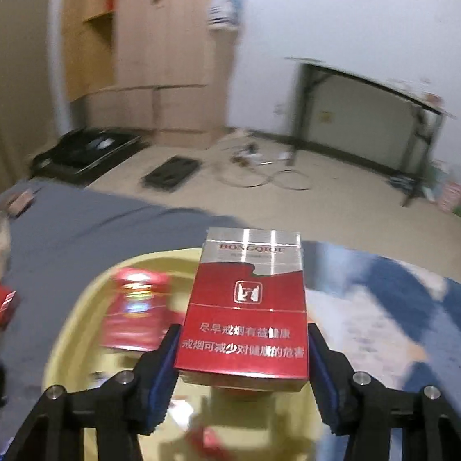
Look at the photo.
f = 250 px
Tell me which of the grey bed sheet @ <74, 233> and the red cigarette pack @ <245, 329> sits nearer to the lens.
red cigarette pack

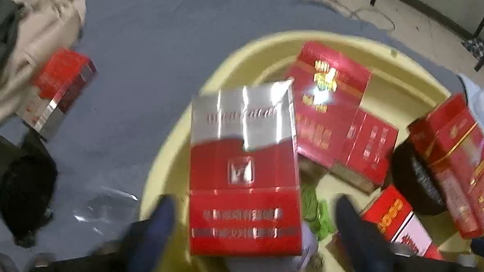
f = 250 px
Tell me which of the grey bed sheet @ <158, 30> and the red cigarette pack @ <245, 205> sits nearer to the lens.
red cigarette pack

